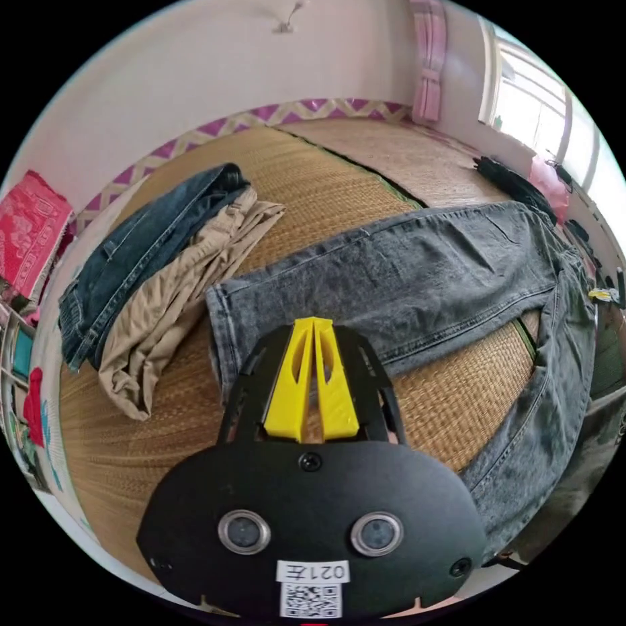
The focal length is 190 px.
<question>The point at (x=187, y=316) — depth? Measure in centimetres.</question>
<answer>22.6</answer>
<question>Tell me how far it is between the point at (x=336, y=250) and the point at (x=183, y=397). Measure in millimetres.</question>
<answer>289</answer>
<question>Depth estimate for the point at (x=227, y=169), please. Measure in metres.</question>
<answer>0.258</answer>
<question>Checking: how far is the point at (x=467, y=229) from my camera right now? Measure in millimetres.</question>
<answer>288</answer>
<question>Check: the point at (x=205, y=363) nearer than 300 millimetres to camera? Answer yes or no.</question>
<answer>Yes</answer>
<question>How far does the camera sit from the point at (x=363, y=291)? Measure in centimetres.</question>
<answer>23.7</answer>
